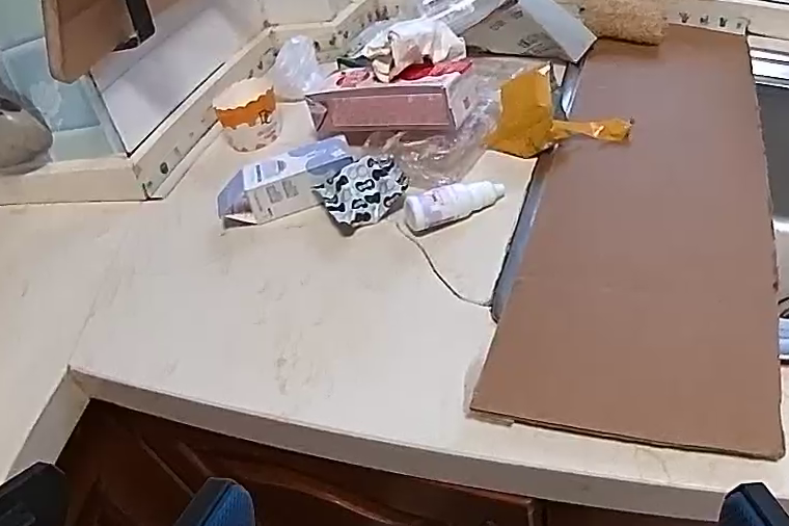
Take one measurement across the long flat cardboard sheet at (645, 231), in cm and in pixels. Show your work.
True size ≈ 17.9 cm
Edges: (522, 212), (775, 253)
Size in the image = √((775 - 522)² + (253 - 212)²) = 256 px
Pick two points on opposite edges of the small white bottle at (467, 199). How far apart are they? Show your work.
True size ≈ 7.9 cm
Edges: (403, 219), (505, 188)
Size in the image = √((505 - 403)² + (219 - 188)²) = 107 px
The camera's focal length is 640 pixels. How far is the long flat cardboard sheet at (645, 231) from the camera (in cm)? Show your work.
Distance from the camera = focal length · true size / size in the image = 640 · 17.9 / 256 = 44.8 cm
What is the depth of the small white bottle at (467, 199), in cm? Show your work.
Distance from the camera = focal length · true size / size in the image = 640 · 7.9 / 107 = 47.3 cm
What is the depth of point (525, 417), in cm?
33.7
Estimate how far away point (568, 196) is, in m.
0.451
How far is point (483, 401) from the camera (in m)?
0.345
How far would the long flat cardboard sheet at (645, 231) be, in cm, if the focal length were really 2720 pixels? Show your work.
Distance from the camera = focal length · true size / size in the image = 2720 · 17.9 / 256 = 190.2 cm
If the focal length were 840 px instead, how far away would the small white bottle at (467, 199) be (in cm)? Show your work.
Distance from the camera = focal length · true size / size in the image = 840 · 7.9 / 107 = 62.0 cm
